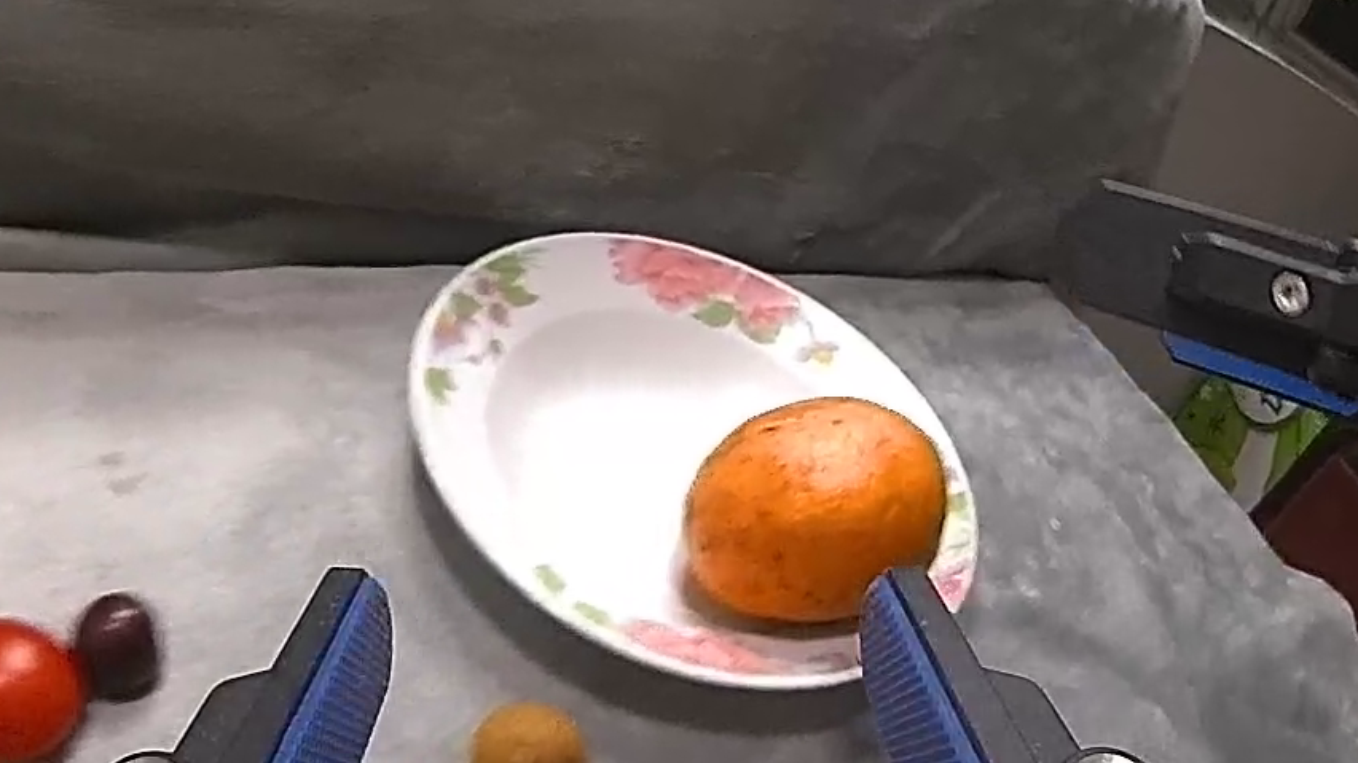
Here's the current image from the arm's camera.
Query: How wide is the large speckled orange seen at (826, 494) from the gripper's point of view (mm)?
Result: 66 mm
Query: How far back from the lens is the large speckled orange seen at (826, 494) (mm)?
Result: 229 mm
Query: how far away is the dark purple grape seen at (118, 637) from the floral plate seen at (579, 371)
(Unit: mm)
Result: 174 mm
